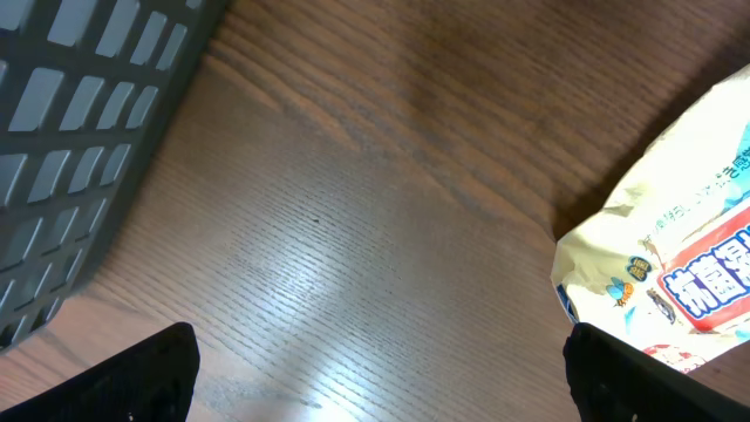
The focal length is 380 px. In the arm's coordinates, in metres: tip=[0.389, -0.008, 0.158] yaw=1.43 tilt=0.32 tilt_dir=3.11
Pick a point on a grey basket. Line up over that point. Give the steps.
Grey basket: at (100, 54)
Where the gripper would land: (385, 228)
Gap right in the picture ≈ -0.113 m
Gap up in the picture ≈ 0.087 m
Picture right, in the arm's axes = (cos(yaw), sin(yaw)) = (cos(1.43), sin(1.43)) = (0.140, 0.990)
Picture up, in the arm's axes = (-sin(yaw), cos(yaw)) = (-0.990, 0.140)
Move = gap right · picture right + gap up · picture up = -0.113 · (0.140, 0.990) + 0.087 · (-0.990, 0.140) = (-0.102, -0.100) m
Goal = tip + move = (0.389, -0.008) + (-0.102, -0.100) = (0.287, -0.108) m
Length of the move = √((-0.102)² + (-0.100)²) = 0.143 m
Lined up to begin with (within 0.02 m)? 0.143 ≥ 0.02, so no
